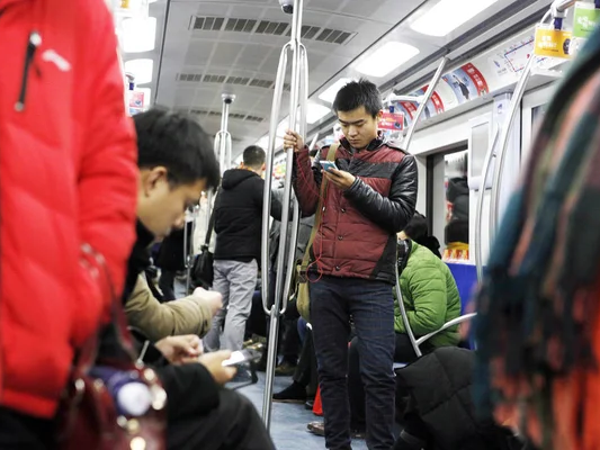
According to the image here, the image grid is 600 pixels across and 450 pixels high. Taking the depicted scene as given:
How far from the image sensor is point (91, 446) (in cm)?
103

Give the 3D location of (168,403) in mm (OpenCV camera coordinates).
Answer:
(-274, 371, 1435)

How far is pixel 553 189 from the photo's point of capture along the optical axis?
80cm

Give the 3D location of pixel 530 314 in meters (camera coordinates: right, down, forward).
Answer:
(0.27, 0.11, 0.82)

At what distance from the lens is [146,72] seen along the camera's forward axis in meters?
7.65

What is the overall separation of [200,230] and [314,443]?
492 centimetres

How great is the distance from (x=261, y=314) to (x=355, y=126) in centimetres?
336

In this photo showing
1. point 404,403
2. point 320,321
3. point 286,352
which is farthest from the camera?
point 286,352

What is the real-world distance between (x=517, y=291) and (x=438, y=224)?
6.51 metres

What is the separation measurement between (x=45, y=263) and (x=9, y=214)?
84mm

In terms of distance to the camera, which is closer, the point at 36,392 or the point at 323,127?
the point at 36,392

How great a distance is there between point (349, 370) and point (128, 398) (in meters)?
2.89

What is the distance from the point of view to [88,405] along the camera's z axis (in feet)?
3.44

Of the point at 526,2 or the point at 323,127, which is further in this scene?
the point at 323,127

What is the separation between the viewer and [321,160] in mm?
3152

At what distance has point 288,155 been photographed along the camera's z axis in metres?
2.92

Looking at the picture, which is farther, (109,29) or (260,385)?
(260,385)

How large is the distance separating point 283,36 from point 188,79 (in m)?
2.04

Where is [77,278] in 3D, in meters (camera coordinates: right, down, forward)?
(-0.32, 0.08, 1.00)

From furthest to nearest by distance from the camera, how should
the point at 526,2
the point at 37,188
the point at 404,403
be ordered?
the point at 526,2 > the point at 404,403 > the point at 37,188

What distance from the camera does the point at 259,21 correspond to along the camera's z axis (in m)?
5.86

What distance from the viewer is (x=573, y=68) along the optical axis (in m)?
0.86

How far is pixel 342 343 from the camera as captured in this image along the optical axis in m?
2.86
